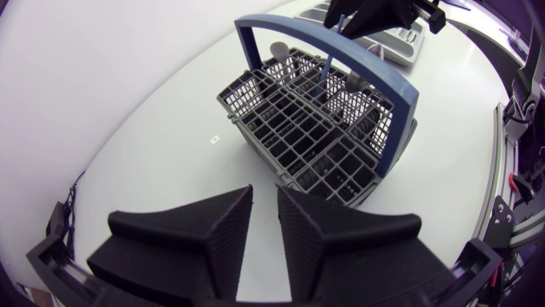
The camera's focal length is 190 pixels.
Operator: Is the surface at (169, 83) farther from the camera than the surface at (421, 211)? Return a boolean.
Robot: True
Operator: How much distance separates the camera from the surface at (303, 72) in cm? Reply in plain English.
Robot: That's 24.4 cm.
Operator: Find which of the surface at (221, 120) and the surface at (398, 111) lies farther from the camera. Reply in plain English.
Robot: Looks like the surface at (221, 120).
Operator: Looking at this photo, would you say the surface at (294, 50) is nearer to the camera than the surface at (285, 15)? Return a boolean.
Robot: True
